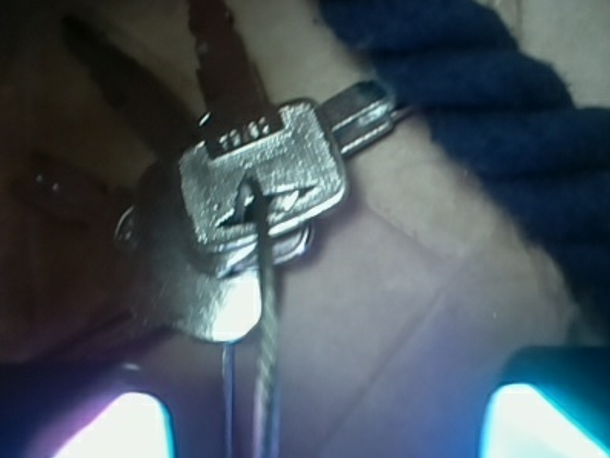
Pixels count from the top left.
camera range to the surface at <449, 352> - 7 cm
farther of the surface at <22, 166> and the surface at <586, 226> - the surface at <22, 166>
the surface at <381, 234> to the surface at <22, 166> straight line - 7 cm
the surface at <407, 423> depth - 8 cm
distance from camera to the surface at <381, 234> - 8 cm
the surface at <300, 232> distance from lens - 8 cm
